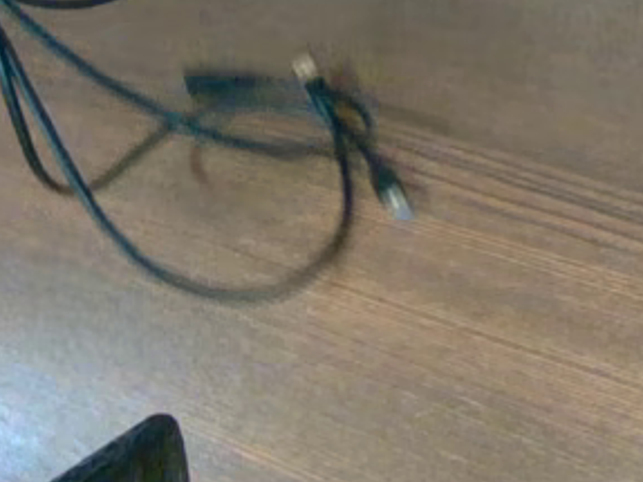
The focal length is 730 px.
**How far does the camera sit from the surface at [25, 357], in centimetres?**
Looks like 48.0 centimetres.

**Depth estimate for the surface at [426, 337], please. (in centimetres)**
Depth: 39.9 centimetres.

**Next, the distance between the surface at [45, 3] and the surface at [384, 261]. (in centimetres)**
It's about 34.6 centimetres.

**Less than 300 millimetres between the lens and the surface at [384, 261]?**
No

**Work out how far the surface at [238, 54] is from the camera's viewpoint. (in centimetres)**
Maybe 50.5 centimetres.

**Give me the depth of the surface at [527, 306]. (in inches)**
15.2 inches or so.

